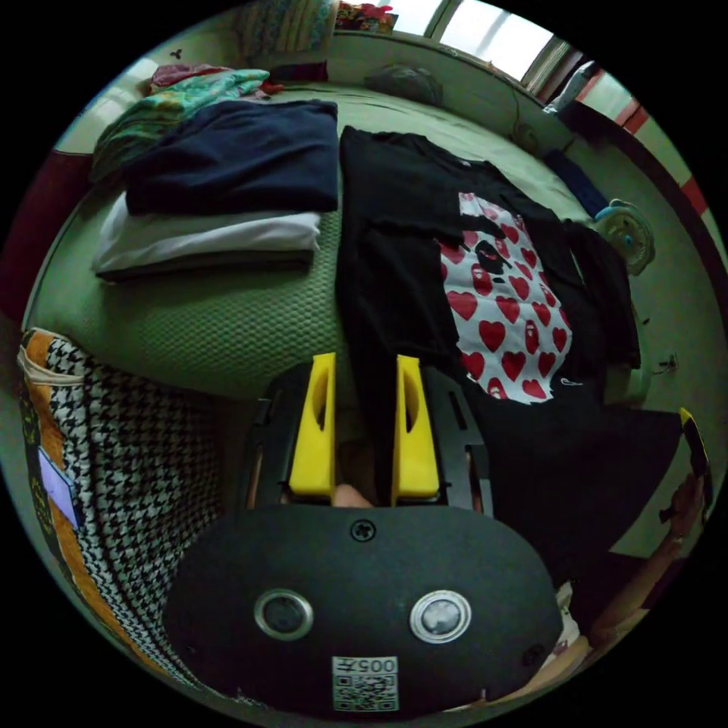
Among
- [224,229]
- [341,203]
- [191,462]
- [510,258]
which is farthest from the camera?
[191,462]

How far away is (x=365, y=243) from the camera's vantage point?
0.258 metres

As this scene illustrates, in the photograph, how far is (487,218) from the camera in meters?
0.323

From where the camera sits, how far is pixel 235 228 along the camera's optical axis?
18.7 centimetres

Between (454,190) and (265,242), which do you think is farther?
(454,190)

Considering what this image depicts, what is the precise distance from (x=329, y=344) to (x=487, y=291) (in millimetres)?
254

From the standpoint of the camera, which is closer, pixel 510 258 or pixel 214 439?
pixel 510 258

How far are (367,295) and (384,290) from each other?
0.025m

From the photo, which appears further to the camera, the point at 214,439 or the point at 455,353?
the point at 214,439

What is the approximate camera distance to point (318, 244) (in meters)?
0.250

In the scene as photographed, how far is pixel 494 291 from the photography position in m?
0.291

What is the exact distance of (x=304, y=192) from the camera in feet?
0.688

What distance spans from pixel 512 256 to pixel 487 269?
0.101m

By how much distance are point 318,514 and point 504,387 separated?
320 millimetres

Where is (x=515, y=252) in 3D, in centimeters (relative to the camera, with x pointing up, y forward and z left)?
(23.3, 32.5, -29.4)

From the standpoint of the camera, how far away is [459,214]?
0.311 metres

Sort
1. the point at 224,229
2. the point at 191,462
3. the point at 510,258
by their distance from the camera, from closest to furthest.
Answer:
the point at 224,229
the point at 510,258
the point at 191,462

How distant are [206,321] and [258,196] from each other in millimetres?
169

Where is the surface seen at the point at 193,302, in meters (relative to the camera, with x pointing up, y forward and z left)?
(0.084, 0.209, 0.218)

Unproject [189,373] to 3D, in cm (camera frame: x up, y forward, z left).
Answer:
(-0.5, 22.8, 23.9)

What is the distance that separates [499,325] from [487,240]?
171 mm

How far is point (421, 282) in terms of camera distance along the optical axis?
0.275m

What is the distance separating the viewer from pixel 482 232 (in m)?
0.313
